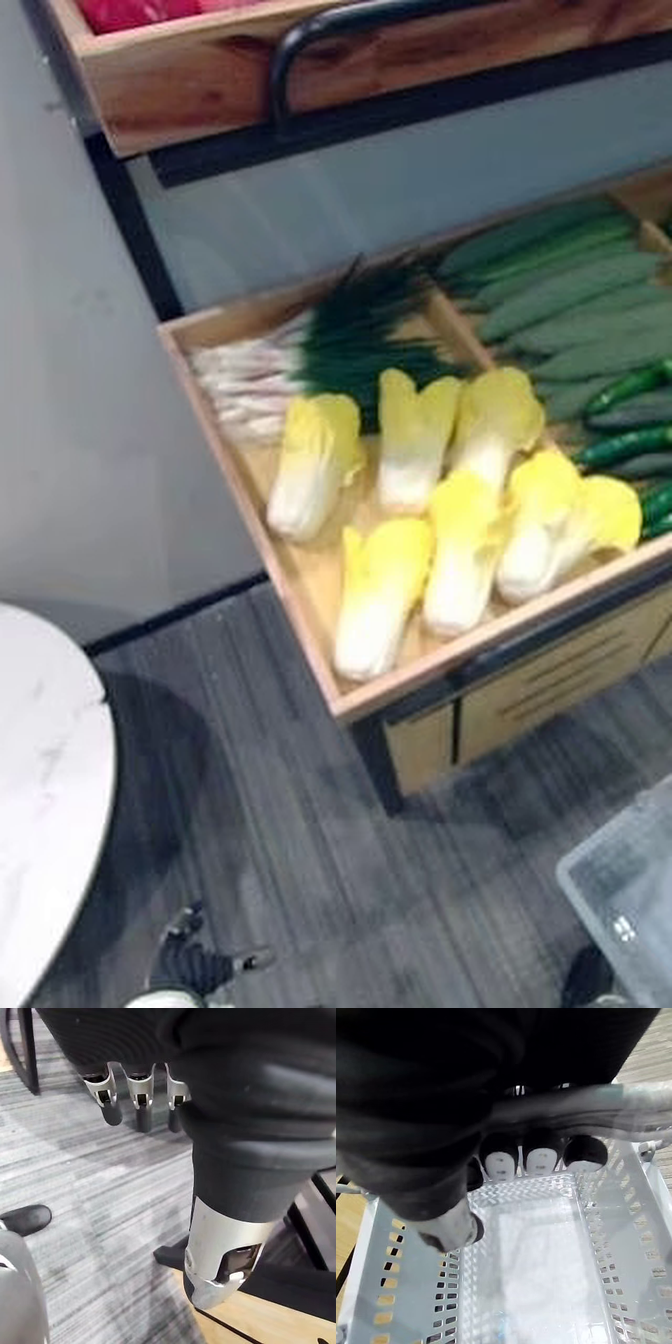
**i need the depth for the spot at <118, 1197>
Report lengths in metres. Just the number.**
0.652

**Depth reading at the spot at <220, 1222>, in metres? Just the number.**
0.069

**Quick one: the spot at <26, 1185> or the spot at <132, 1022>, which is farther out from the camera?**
spot at <26, 1185>

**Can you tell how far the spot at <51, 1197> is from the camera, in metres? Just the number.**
0.581

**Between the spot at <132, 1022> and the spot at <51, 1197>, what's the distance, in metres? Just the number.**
0.611

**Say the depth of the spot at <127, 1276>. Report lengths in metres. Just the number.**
0.622

